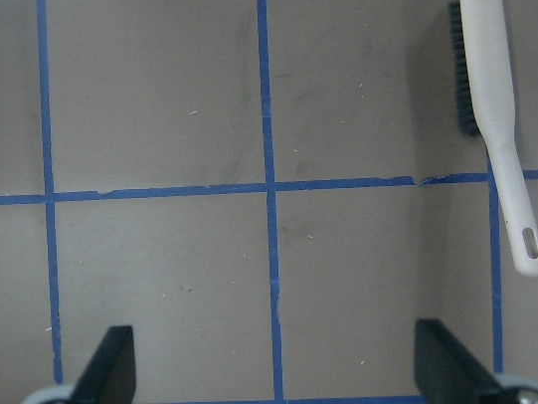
**Question:** How far past the fingertips, in the pointing direction, is the brush handle @ (480, 1)? Use centimeters. Just the number.
**Answer:** 29.9

**Question:** Which way should the end effector shift to line up with the brush handle @ (480, 1), left or right?
**Answer:** right

**Question:** Is the brush handle @ (480, 1) higher or lower than the gripper's aim point in the wrist camera, and by what distance? Use centimeters. Just the number. Use signs: + is up.
**Answer:** 18.5

